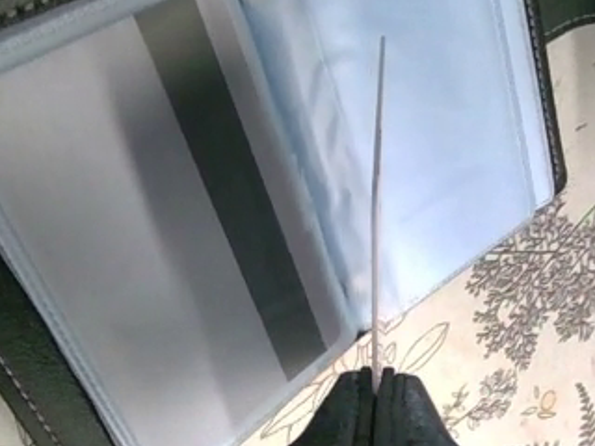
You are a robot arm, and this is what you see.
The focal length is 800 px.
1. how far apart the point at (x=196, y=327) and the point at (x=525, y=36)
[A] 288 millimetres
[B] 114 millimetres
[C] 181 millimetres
[B] 114 millimetres
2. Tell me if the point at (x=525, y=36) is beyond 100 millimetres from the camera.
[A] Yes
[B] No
[A] Yes
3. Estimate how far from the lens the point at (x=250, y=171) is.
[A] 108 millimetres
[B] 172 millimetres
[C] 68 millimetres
[B] 172 millimetres
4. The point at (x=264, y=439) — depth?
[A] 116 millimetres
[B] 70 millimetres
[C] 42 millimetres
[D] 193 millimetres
[D] 193 millimetres
